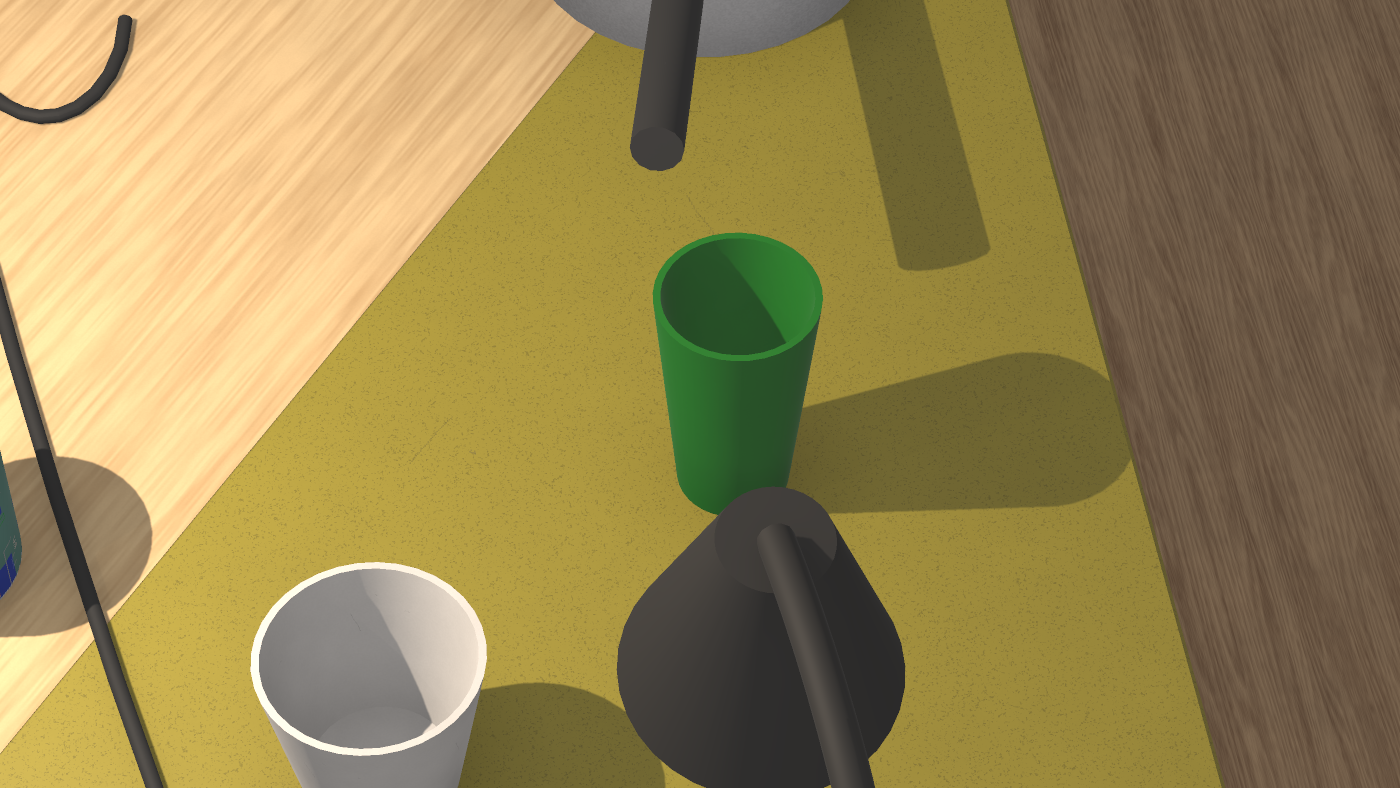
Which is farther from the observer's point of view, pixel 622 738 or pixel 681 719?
pixel 622 738

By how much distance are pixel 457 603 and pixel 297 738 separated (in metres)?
0.08

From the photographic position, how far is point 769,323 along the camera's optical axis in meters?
1.40

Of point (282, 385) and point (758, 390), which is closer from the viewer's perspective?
point (758, 390)

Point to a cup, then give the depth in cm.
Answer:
[735, 395], 134.7 cm

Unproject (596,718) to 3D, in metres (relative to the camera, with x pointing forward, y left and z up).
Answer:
(1.357, 0.041, -0.127)

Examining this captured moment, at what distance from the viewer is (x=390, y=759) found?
1.26 meters

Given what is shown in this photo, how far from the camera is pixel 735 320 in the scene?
1.40m

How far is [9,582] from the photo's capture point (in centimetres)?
138.6

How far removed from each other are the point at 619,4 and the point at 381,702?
381mm

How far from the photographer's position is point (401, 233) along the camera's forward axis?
59.73 inches

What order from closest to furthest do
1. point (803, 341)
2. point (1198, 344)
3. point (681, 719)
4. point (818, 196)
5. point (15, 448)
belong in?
point (681, 719), point (803, 341), point (15, 448), point (818, 196), point (1198, 344)

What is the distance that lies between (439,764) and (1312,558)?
139.5 centimetres

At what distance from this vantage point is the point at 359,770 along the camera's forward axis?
1.26 meters

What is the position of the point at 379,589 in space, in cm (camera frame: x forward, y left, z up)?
(131.3, 12.1, -7.4)

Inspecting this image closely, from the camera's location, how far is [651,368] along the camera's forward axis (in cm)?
147.0

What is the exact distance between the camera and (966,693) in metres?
1.37

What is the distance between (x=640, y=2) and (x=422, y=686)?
376 mm
